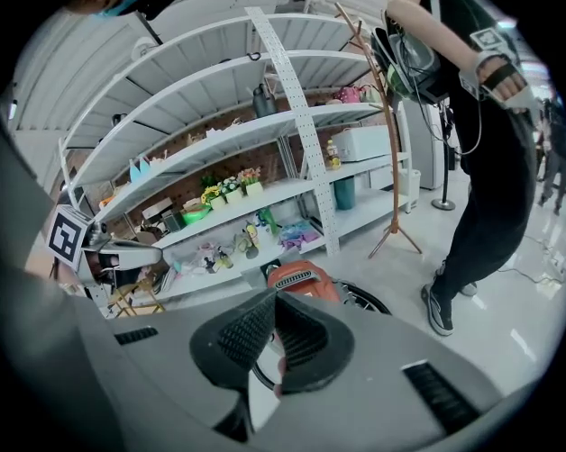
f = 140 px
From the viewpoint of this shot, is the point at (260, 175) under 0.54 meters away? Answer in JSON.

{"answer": false}

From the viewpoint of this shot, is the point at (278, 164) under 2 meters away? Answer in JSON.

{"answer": true}

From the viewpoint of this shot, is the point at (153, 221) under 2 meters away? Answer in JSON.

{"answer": true}

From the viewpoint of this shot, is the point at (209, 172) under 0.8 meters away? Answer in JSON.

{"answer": false}

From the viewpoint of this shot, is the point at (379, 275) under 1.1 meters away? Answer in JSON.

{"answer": true}

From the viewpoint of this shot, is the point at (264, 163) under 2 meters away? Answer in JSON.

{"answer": true}

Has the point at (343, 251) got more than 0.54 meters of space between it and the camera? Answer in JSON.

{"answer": true}

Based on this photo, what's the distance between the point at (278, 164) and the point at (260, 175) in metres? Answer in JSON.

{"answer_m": 0.22}

